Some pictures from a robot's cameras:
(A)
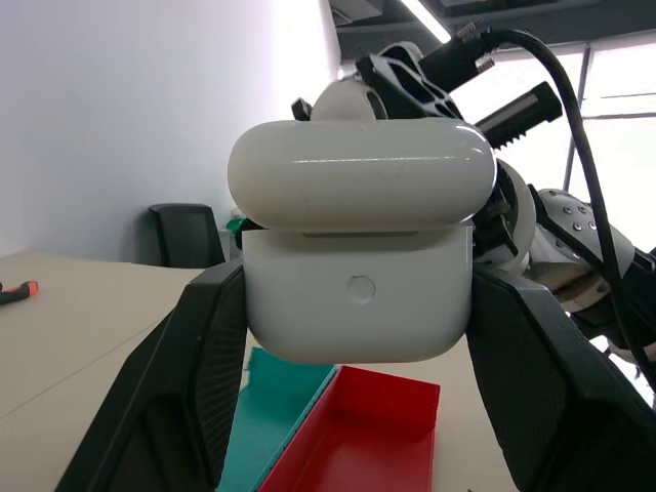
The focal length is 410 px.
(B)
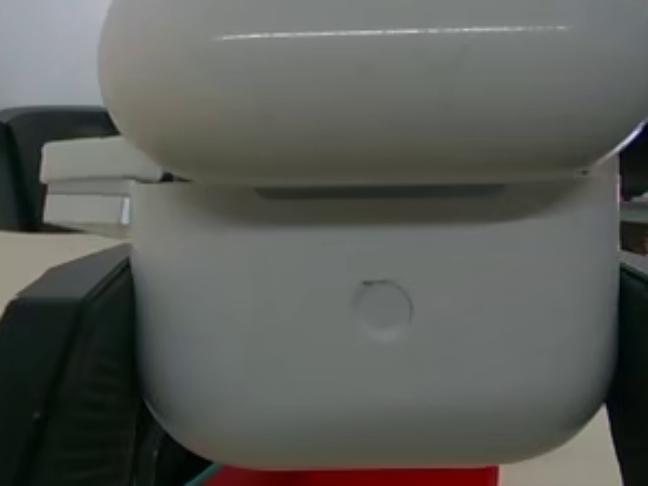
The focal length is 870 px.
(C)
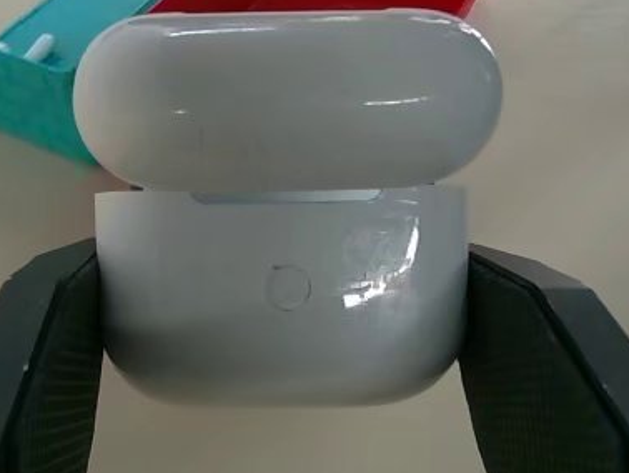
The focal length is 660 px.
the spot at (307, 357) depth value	85 mm
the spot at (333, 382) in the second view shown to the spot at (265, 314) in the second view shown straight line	9 mm
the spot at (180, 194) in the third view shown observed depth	83 mm
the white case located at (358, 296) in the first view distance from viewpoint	86 mm
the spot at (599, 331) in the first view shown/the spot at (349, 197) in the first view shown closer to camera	the spot at (349, 197) in the first view shown
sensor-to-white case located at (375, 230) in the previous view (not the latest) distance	85 mm
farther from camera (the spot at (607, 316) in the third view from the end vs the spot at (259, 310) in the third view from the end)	the spot at (607, 316) in the third view from the end
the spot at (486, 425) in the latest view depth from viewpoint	87 mm
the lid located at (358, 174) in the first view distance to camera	73 mm
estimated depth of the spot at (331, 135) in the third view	79 mm
